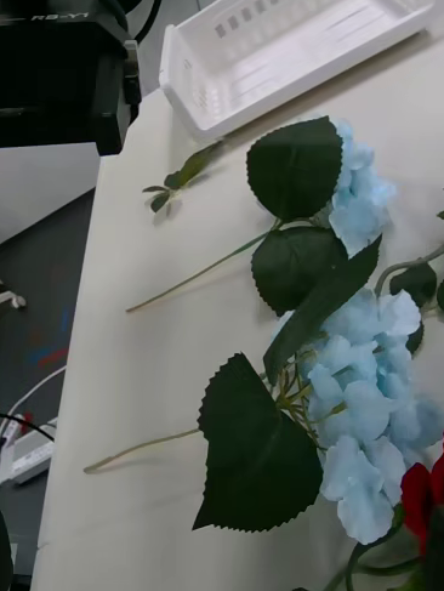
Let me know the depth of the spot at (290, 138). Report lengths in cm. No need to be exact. 42 cm
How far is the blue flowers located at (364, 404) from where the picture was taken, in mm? 241 mm
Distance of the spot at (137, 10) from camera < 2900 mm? yes
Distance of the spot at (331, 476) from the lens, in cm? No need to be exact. 24 cm
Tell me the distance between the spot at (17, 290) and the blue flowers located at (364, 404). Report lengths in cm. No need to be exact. 254 cm
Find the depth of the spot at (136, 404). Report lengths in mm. 456 mm
